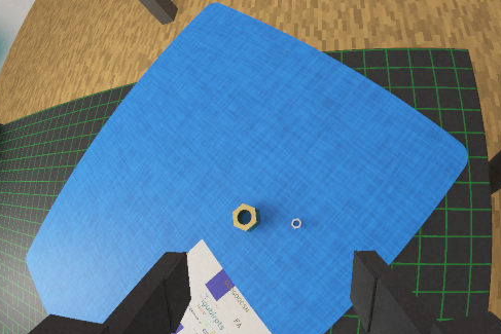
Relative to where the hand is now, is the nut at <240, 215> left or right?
That's left.
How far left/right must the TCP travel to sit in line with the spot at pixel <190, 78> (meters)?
From here, 0.111 meters to the left.
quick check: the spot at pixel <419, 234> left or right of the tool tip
The spot at pixel <419, 234>? right.
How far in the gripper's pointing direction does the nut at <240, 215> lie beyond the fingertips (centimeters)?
About 20.8 centimeters along the axis.
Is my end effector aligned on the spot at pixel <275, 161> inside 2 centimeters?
Nope
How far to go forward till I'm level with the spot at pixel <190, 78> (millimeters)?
The spot at pixel <190, 78>: 314 millimeters.
